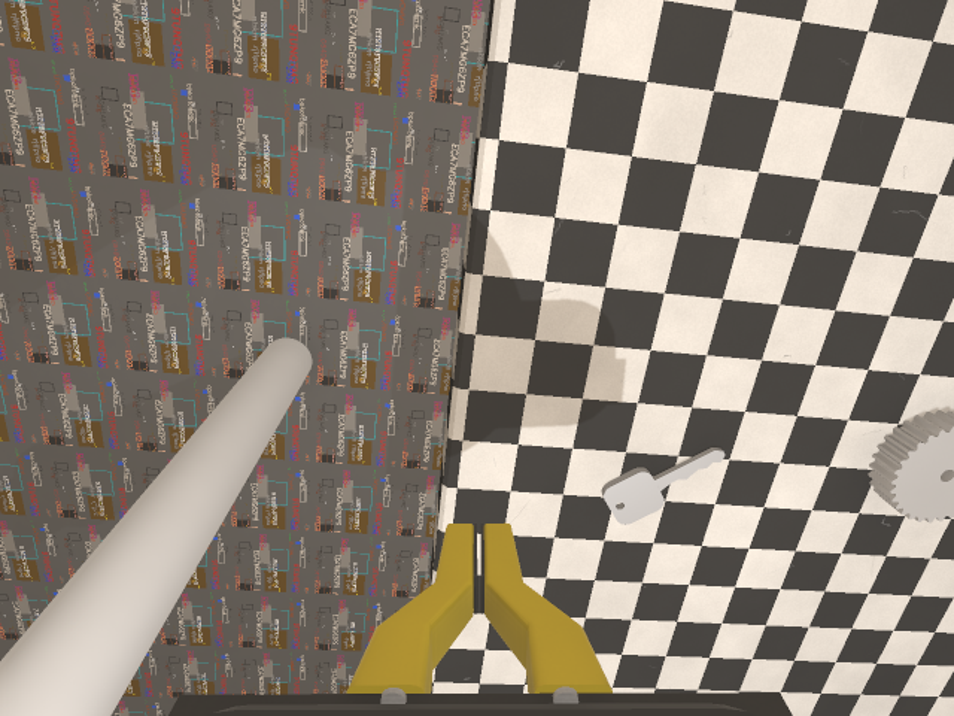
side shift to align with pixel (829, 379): 15.0 cm right
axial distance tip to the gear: 6.5 cm
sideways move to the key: 7.6 cm right
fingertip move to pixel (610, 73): 4.5 cm right / 13.9 cm up / 6.7 cm forward
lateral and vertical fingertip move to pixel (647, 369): 7.0 cm right / 3.0 cm up
